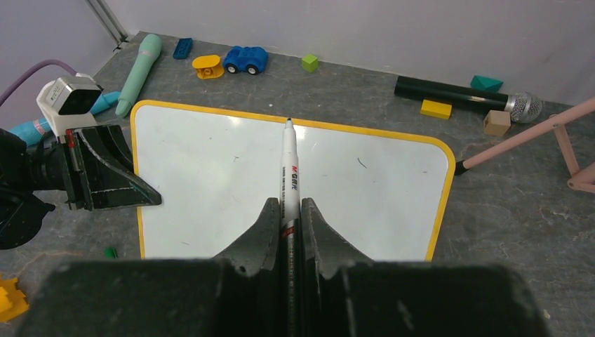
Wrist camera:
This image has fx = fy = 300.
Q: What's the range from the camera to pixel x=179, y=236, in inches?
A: 14.2 in
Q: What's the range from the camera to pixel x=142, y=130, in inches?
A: 13.2 in
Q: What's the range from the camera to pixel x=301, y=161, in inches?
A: 12.0 in
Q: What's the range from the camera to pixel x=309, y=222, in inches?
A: 4.3 in
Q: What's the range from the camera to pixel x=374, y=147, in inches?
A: 11.3 in
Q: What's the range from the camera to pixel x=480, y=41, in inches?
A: 20.1 in
